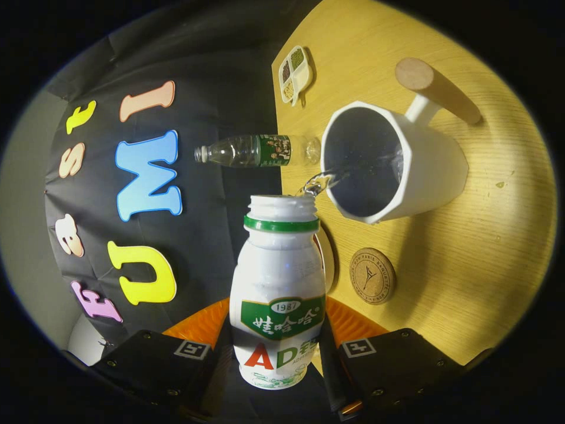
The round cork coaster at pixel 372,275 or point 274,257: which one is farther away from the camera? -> the round cork coaster at pixel 372,275
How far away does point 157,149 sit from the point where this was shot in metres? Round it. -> 0.55m
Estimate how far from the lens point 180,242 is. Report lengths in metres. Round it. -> 0.60m
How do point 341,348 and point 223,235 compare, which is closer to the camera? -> point 341,348
